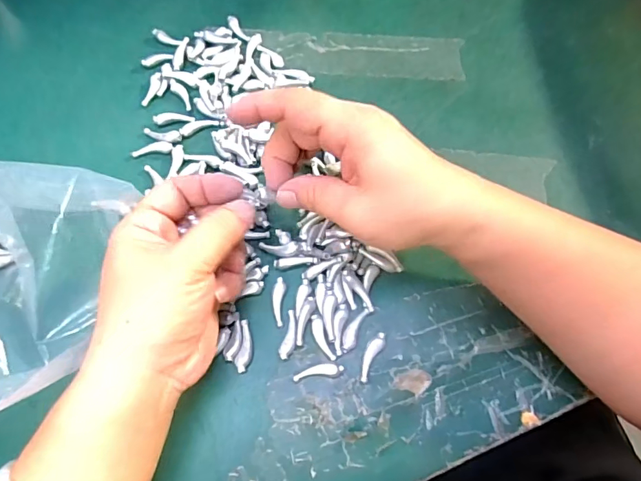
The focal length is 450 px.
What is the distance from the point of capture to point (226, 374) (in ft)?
0.883

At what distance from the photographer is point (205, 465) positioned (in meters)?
0.251

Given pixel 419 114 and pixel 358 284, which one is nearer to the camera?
pixel 358 284

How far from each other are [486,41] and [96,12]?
0.331 m

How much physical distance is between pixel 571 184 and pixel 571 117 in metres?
0.056

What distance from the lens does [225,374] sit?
269 mm

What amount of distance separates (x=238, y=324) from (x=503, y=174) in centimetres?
21.1

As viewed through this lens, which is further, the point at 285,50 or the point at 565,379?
the point at 285,50

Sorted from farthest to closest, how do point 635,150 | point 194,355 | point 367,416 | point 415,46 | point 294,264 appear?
point 415,46 > point 635,150 > point 294,264 > point 367,416 > point 194,355

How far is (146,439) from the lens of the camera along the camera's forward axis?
0.690 feet

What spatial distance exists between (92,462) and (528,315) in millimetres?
226

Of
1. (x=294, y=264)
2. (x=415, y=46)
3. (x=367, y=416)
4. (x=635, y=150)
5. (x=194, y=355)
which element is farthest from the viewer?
(x=415, y=46)

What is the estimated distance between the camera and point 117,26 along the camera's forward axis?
1.244 ft

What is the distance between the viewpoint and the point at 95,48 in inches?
14.68

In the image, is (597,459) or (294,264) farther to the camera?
(597,459)

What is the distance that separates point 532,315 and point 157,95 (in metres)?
0.307

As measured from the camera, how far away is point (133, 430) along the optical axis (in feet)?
0.665

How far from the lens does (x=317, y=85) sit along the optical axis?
1.166ft

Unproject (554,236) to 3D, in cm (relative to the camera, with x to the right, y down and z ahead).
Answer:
(11.4, -0.2, 22.0)

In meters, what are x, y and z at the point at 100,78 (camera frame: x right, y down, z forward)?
(-0.177, -0.130, 0.362)

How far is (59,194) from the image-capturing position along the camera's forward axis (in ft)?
0.847

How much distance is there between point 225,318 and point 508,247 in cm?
16.5

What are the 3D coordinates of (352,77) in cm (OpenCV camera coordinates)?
(2.5, -12.9, 35.9)
